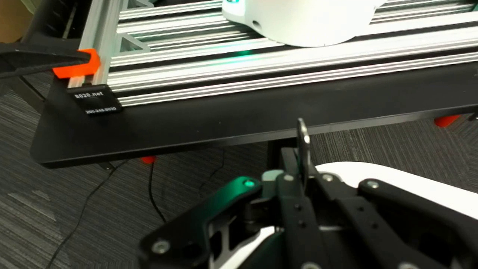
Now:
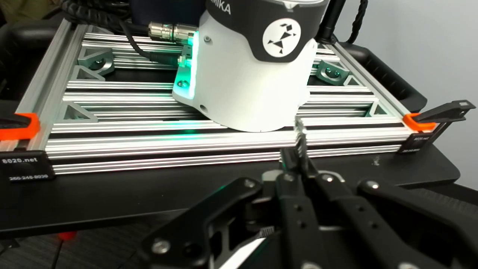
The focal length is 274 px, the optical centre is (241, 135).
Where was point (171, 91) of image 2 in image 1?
[221, 9]
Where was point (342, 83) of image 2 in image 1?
out of view
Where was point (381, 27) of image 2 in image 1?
out of view
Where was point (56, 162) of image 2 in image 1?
[120, 94]
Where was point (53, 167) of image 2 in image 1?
[119, 100]
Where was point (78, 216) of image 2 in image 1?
[146, 144]
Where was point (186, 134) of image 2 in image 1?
[241, 56]
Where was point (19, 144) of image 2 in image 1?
[86, 79]
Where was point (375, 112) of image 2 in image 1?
out of view
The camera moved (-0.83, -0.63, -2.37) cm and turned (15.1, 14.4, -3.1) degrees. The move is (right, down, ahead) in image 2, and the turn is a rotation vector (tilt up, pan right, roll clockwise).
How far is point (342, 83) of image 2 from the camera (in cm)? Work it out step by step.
Match in image 1: out of view, so can't triangulate
Estimated depth ≈ 49.7 cm
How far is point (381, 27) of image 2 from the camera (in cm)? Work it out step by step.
Match in image 1: out of view, so can't triangulate
Estimated depth ≈ 114.2 cm
